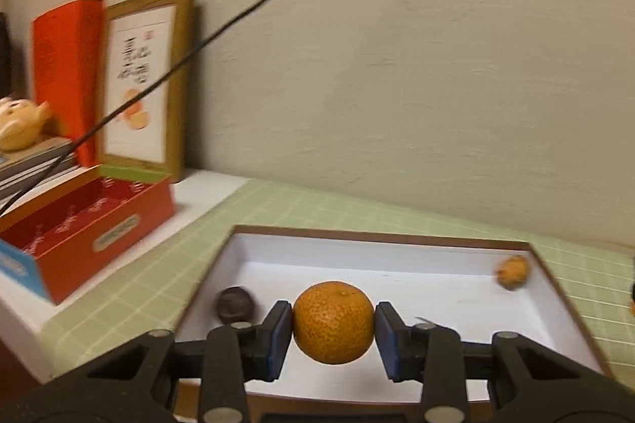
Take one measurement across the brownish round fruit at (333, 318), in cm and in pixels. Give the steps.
Real size ~ 3.3 cm
Edges: (333, 281), (333, 364)
Apparent size = 364 - 281 = 83 px
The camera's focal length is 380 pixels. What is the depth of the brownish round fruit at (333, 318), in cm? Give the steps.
Depth = focal length * real size / apparent size = 380 * 3.3 / 83 = 15.1 cm
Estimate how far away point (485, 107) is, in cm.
48.4
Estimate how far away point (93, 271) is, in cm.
36.5
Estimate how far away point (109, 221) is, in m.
0.38
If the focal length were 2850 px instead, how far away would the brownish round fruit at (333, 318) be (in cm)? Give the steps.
Depth = focal length * real size / apparent size = 2850 * 3.3 / 83 = 113.3 cm
